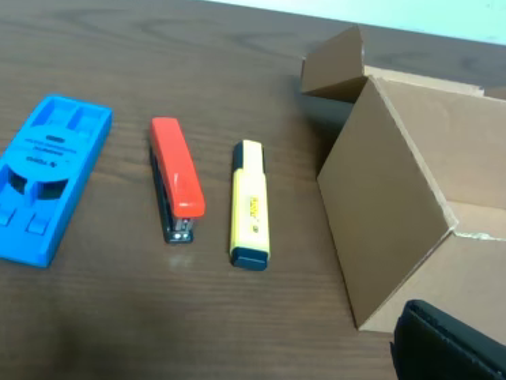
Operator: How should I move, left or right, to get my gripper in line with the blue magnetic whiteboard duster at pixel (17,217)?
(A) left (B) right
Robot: A
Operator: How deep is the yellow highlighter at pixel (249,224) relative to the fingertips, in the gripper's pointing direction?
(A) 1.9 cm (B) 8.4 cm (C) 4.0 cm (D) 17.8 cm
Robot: D
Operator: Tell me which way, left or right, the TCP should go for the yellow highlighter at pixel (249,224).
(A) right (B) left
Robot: A
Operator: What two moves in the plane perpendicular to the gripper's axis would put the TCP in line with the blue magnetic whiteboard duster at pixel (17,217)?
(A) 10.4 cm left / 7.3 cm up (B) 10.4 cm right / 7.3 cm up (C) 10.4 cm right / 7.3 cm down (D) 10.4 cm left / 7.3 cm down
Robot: D
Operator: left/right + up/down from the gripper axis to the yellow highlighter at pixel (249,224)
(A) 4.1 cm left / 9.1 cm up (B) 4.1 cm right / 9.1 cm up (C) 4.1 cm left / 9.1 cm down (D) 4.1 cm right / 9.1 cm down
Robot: D
